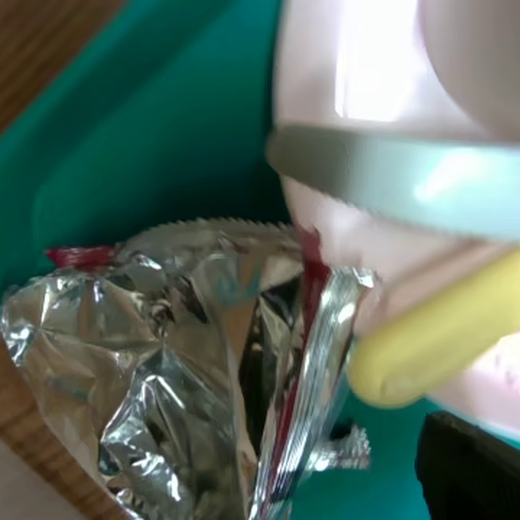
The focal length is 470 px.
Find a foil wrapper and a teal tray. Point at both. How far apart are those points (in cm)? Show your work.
Foil wrapper: pixel (176, 338), depth ≈ 12.5 cm
Teal tray: pixel (126, 156), depth ≈ 14.0 cm
Difference across the image ≈ 5.4 cm
Depth difference = 14.0 - 12.5 = 1.5 cm
Straight-line distance = √(difference across the image² + depth difference²) = √(5.4² + 1.5²) = 5.6 cm
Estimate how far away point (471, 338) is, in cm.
11.3
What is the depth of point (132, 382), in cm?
12.8
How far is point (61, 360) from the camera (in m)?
0.135
